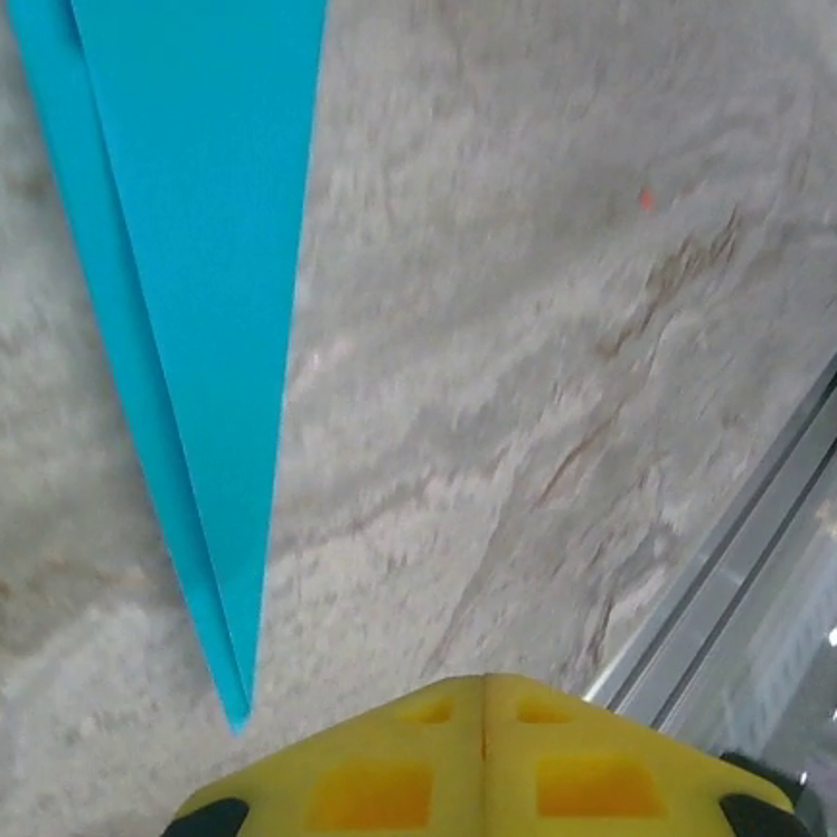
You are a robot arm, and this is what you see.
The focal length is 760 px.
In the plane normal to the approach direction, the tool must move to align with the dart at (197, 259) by 4.0 cm left and 4.8 cm up.
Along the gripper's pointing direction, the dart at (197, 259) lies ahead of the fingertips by 3.8 cm.
